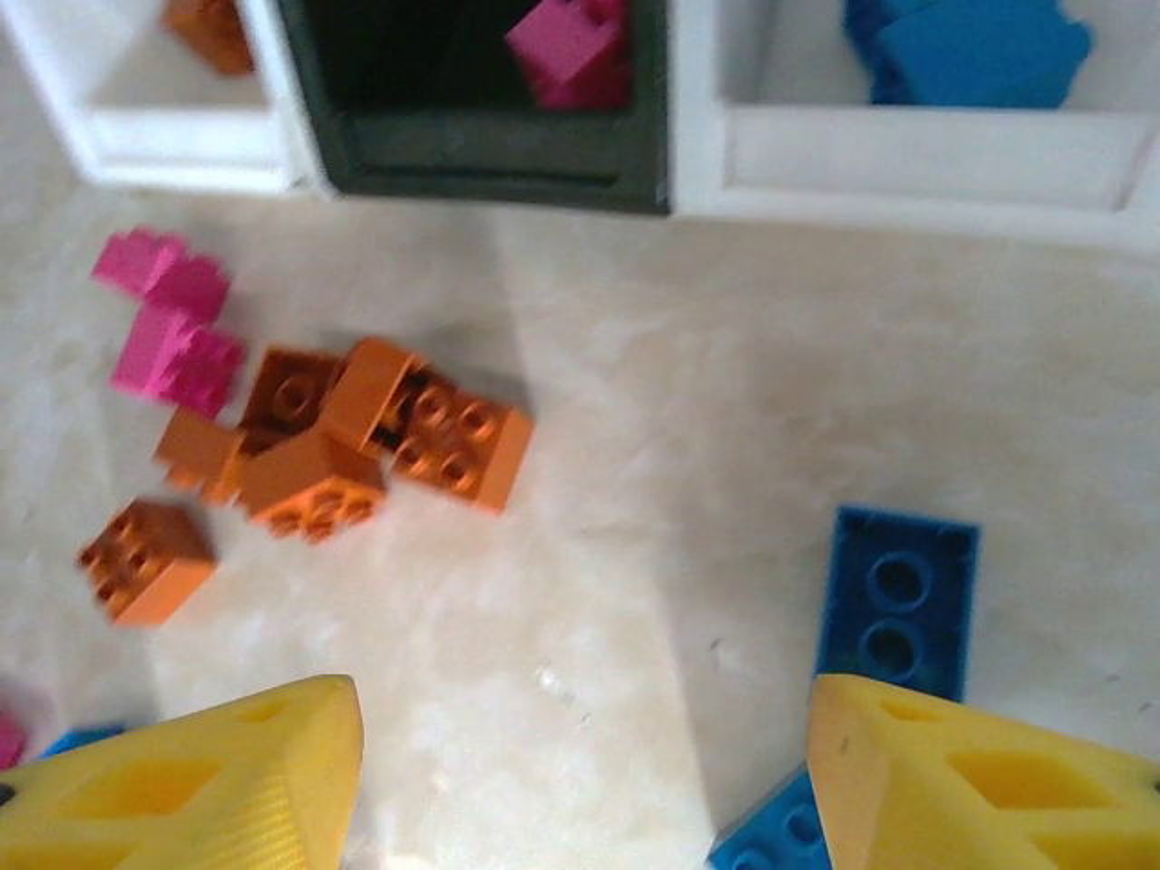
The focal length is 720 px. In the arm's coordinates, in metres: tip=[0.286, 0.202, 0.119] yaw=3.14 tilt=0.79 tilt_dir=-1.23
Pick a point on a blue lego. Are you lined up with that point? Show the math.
Blue lego: at (898, 600)
Going straight down, the gripper lands at: (711, 680)
Offset right in the picture ≈ 0.048 m
Offset up in the picture ≈ 0.018 m
Picture right, in the arm's axes = (cos(yaw), sin(yaw)) = (cos(3.14), sin(3.14)) = (-1.000, 0.002)
Picture up, in the arm's axes = (-sin(yaw), cos(yaw)) = (-0.002, -1.000)
Move = offset right · picture right + offset up · picture up = 0.048 · (-1.000, 0.002) + 0.018 · (-0.002, -1.000) = (-0.048, -0.018) m
New position = tip + move = (0.286, 0.202) + (-0.048, -0.018) = (0.238, 0.184) m
Distance to move = √((-0.048)² + (-0.018)²) = 0.051 m
Lined up (within 0.02 m)? 0.051 ≥ 0.02, so no
